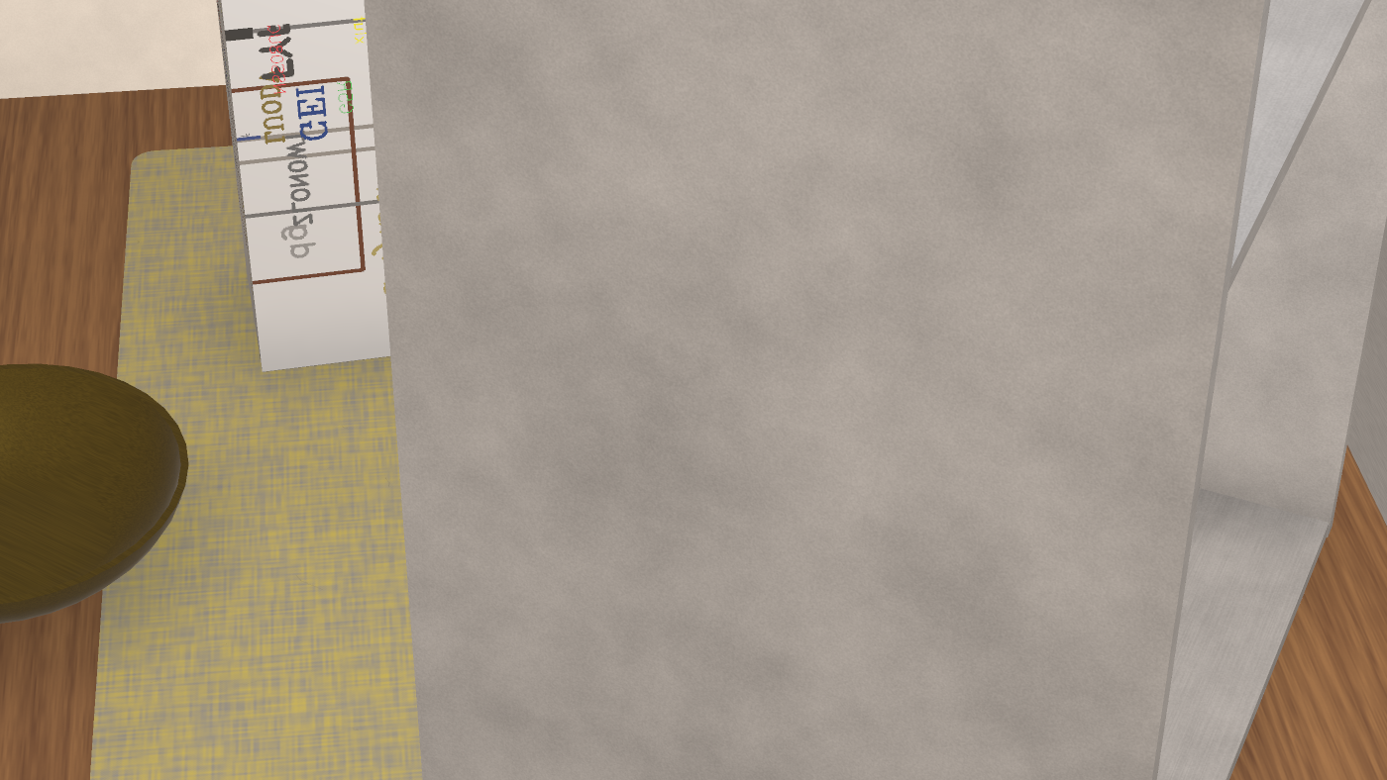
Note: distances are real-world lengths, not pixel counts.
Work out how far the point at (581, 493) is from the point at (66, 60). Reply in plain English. Looks like 75.1 centimetres.
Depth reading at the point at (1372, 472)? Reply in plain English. Estimated at 212.9 centimetres.
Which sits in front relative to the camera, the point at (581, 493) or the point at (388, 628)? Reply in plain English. The nearer one is the point at (581, 493).
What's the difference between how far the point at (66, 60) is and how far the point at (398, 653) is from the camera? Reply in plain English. 44.6 centimetres farther.
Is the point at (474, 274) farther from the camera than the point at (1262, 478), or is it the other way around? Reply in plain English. That would be the point at (1262, 478).
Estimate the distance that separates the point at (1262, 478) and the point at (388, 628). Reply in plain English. About 34.0 centimetres apart.
